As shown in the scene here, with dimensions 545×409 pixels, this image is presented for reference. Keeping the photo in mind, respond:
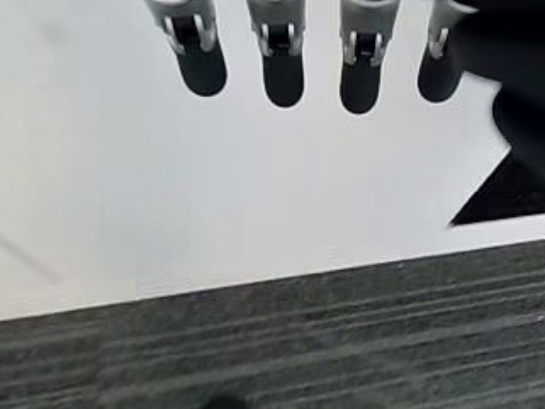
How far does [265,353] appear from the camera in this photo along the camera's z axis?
0.62 metres

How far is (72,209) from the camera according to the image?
1.511 feet

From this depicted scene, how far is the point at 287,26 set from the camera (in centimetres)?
15.0

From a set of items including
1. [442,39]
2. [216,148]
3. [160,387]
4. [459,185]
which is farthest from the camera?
[160,387]

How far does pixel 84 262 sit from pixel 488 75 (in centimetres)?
56.0

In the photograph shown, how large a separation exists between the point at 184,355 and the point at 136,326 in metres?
0.06

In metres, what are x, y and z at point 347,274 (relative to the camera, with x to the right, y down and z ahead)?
(0.094, 0.087, 0.653)

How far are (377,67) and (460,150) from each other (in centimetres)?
28.6

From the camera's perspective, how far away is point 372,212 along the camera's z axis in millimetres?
536

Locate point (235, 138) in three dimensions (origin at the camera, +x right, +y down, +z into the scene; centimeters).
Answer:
(-2.4, -4.6, 37.4)

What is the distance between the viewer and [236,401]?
59.0cm

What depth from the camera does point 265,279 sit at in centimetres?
69.2

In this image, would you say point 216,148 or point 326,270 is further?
point 326,270

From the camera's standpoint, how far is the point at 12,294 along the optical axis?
0.62m

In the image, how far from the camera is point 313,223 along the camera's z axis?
0.55m

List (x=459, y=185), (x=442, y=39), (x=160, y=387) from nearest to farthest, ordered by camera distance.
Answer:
(x=442, y=39), (x=459, y=185), (x=160, y=387)

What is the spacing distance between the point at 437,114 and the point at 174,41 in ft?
0.85

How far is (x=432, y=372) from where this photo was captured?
23.91 inches

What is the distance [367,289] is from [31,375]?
37.6cm

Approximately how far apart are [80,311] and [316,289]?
0.27m

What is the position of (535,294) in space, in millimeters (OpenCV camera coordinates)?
(338, 117, 638)

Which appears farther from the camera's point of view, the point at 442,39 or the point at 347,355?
the point at 347,355
